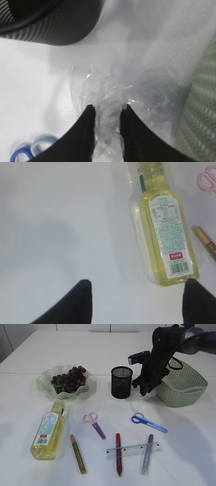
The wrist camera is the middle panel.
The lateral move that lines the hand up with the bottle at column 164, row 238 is 0.040 meters right.
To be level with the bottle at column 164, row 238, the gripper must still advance 0.207 meters.
